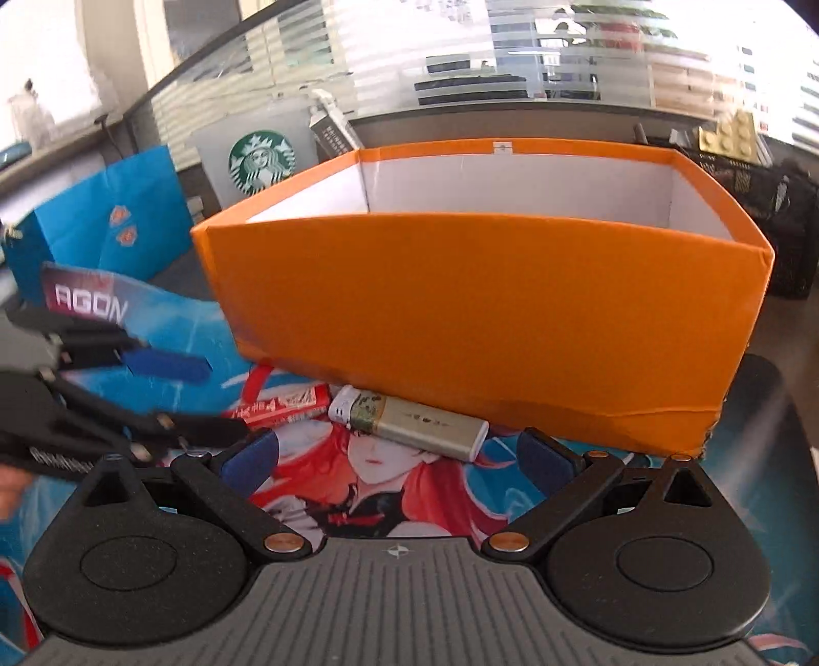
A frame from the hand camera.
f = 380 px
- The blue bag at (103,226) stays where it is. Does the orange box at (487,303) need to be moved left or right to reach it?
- left
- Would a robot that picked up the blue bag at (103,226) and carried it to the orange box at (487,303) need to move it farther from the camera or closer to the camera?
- closer
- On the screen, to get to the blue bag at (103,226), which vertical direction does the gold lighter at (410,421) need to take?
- up
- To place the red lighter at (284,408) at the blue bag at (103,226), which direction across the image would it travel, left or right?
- left
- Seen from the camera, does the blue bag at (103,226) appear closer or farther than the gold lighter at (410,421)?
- farther
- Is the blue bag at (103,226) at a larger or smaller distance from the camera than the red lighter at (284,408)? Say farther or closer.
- farther
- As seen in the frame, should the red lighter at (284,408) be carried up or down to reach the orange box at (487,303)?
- up
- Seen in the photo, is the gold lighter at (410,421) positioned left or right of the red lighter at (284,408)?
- right
